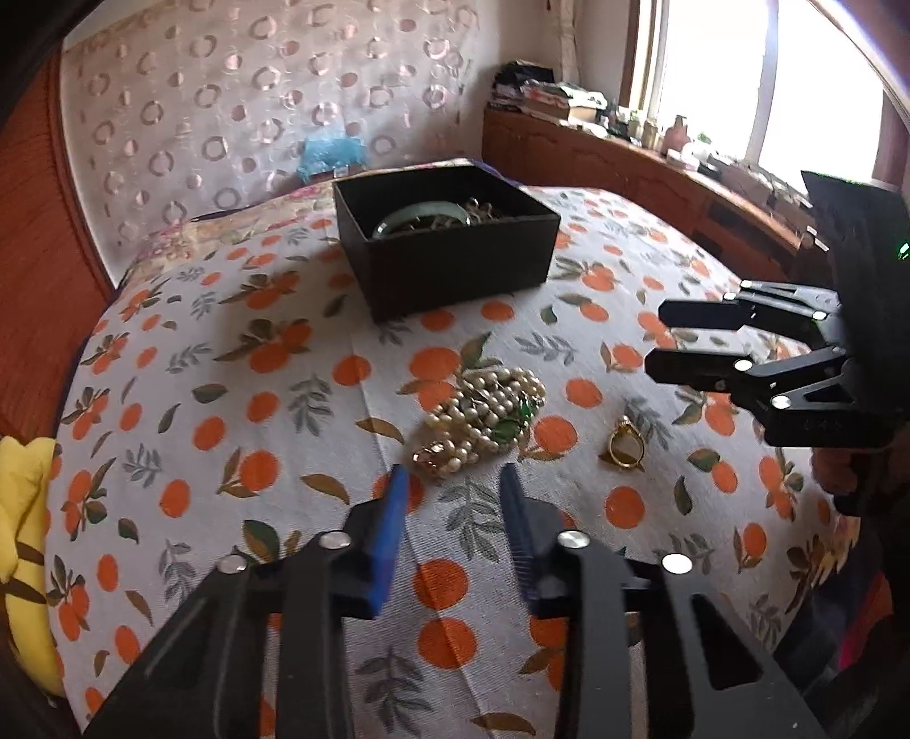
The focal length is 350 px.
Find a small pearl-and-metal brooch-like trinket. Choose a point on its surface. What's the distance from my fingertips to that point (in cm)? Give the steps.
Where the fingertips would meet: pixel (453, 478), depth ≈ 13.1 cm
Small pearl-and-metal brooch-like trinket: pixel (494, 406), depth ≈ 16.0 cm
Forward = object depth − fingertip depth = 16.0 − 13.1 = 2.9 cm
Right of the fingertips ≈ 1.9 cm
Down from the fingertips ≈ -2.6 cm
Straight-line distance = √(forward² + right² + down²) = √(2.9² + 1.9² + (-2.6)²) = 4.3 cm
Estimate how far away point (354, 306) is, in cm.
21.8
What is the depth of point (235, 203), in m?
1.473
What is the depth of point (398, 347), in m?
0.196
